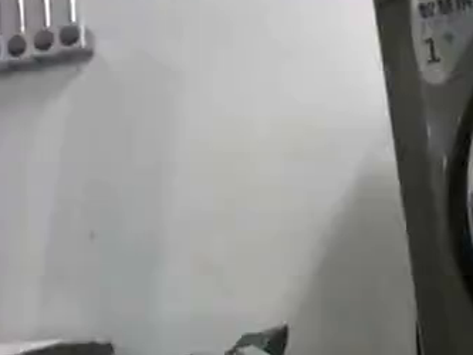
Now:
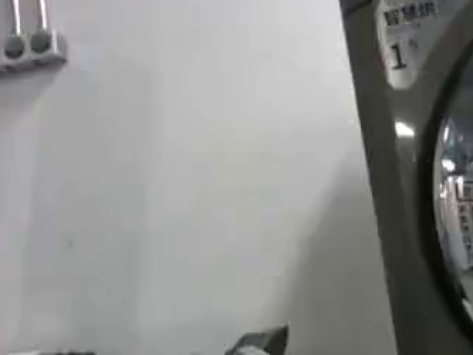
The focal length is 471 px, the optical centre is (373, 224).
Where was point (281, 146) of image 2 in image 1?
[303, 143]
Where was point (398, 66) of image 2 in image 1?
[432, 60]
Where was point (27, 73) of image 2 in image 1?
[55, 64]
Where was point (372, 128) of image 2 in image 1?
[403, 125]
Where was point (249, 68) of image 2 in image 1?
[273, 64]
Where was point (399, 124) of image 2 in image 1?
[431, 122]
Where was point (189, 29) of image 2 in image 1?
[215, 24]
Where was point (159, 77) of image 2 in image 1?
[184, 71]
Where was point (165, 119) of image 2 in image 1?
[188, 114]
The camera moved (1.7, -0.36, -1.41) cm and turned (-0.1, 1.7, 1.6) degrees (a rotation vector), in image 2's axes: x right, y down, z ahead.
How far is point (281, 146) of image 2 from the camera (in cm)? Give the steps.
Match in image 1: (303, 143)
Lens distortion: small
With the camera's turn undone = (303, 143) rotated by (0.1, -1.7, -1.6) degrees = (286, 144)
Disparity in x = 286 - 281 = 5 px, too small to triangulate
Estimated depth ≈ 134.5 cm
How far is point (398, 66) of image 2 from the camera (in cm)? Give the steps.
Match in image 1: (432, 60)
Lens distortion: small
With the camera's turn undone = (432, 60) rotated by (0.1, -1.7, -1.6) degrees = (413, 58)
Disparity in x = 413 - 398 = 15 px
Pixels from centre = 413 - 373 = 40 px
Depth = (focal length × move right - pixels from centre × move ahead) / disparity = (471 × 1.7 - 40 × (-1.41)) / 15 = (800.7 - (-56.4)) / 15 = 857.1 / 15 = 57.1 cm
